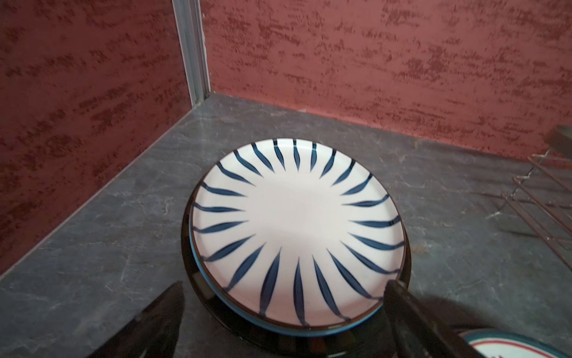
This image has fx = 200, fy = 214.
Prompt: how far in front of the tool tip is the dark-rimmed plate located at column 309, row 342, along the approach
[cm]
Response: About 1.4 cm.

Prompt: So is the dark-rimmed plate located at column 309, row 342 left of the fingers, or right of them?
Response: Right, as far as I can tell.

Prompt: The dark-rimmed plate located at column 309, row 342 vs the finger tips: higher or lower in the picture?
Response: The dark-rimmed plate located at column 309, row 342 is lower in the picture.

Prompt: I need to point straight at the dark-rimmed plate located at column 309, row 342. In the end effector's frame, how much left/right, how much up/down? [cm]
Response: It's 1.8 cm to the right and 6.7 cm down.

